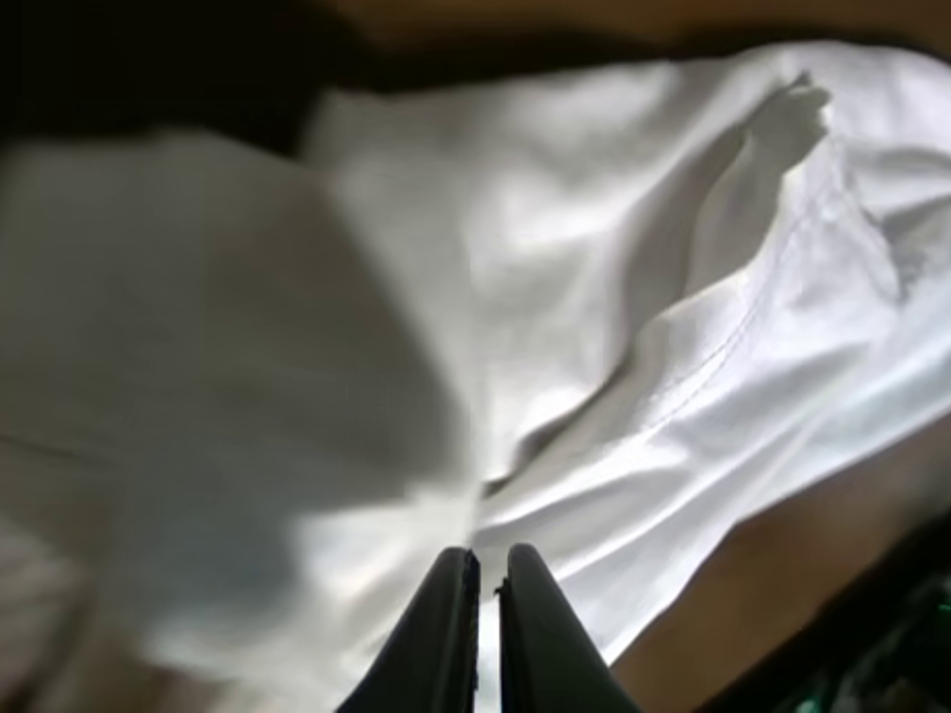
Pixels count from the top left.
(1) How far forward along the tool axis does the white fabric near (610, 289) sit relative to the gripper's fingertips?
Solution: Roughly 8.0cm.
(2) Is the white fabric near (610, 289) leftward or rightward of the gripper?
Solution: Right.
